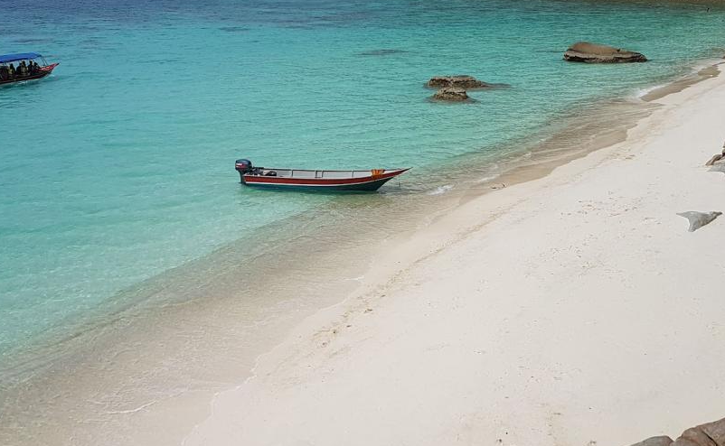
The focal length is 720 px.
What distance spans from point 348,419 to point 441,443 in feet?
4.56

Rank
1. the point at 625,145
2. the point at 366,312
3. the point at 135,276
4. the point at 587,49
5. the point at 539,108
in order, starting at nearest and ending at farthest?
the point at 366,312, the point at 135,276, the point at 625,145, the point at 539,108, the point at 587,49

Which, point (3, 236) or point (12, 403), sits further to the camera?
point (3, 236)

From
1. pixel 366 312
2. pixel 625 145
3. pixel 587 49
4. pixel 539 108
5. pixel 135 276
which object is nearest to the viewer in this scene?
pixel 366 312

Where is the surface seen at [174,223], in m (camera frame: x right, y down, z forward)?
(-4.65, 0.02, 18.12)

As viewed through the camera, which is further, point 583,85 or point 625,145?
point 583,85

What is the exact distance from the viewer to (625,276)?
39.6ft

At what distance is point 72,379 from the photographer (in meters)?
11.6

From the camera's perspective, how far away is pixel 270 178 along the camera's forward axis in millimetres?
20084

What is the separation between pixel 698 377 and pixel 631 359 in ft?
2.92

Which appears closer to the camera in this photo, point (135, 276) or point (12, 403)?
point (12, 403)

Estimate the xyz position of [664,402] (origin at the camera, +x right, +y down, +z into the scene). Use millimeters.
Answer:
(3808, 2257, 8847)

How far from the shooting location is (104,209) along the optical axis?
19186mm

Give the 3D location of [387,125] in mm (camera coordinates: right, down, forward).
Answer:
(948, -3643, 27024)

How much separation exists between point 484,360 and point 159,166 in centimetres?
1554

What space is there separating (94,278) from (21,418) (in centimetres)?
477

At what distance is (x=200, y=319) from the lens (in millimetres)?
13203

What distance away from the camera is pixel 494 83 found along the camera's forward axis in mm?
33666

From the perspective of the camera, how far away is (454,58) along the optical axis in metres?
42.2

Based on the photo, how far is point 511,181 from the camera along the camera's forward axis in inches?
770

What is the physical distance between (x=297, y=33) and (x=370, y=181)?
40984 millimetres

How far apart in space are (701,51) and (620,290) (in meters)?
34.5

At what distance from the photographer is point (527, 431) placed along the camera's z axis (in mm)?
8719
